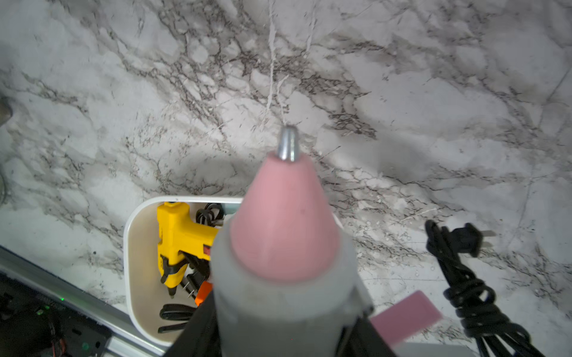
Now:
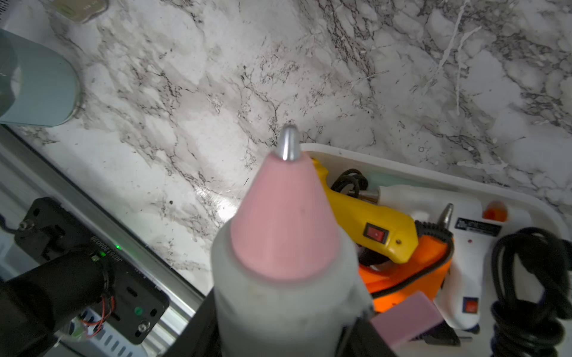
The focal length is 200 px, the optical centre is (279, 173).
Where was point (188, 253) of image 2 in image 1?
[117, 289]
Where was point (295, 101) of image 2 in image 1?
[170, 155]
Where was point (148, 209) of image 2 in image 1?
[78, 262]
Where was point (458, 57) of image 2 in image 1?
[278, 99]
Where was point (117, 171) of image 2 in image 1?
[47, 237]
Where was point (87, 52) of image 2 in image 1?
[3, 151]
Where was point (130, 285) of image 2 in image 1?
[74, 326]
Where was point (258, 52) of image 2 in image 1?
[134, 125]
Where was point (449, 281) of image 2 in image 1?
hidden
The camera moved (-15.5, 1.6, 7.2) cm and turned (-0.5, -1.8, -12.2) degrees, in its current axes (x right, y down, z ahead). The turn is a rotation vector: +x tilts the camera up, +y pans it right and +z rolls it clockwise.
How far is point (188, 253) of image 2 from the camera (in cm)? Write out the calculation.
Same point in image 1: (117, 289)
Lens distortion: small, but non-square pixels can throw off triangulation
Depth by eye ≈ 23.7 cm
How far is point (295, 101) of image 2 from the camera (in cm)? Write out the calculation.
Same point in image 1: (170, 155)
Lens distortion: small
Corrected for the turn = (170, 155) rotated by (0.5, 1.8, 12.2) degrees = (184, 132)
Shift in x = 184 − 295 = -111 px
Pixels from centre = 184 − 279 = -95 px
Depth = (focal length × move right − pixels from centre × move ahead) ÷ shift = (200 × (-15.5) − (-95) × 7.2) ÷ (-111) = (-3100 − (-684)) ÷ (-111) = -2416 ÷ (-111) = 21.8 cm
